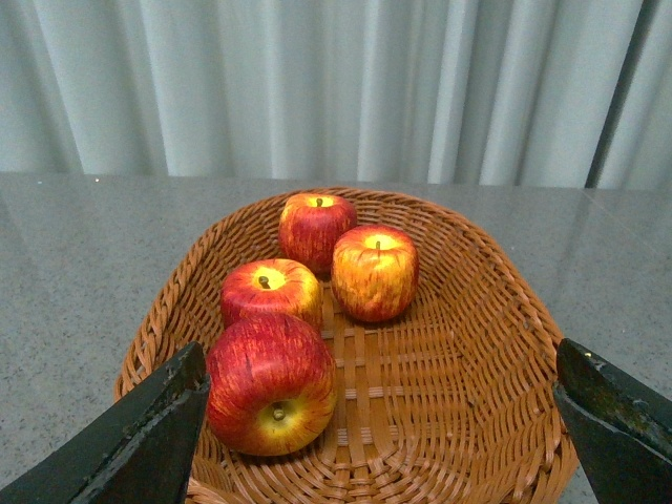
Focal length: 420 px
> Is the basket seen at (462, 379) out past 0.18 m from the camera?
Yep.
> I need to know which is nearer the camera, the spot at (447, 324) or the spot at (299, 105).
The spot at (447, 324) is closer.
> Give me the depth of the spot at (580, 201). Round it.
The camera is 0.59 m from the spot at (580, 201).
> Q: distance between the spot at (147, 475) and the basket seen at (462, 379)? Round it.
About 0.24 m.
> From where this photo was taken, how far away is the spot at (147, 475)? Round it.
0.07 m, roughly.
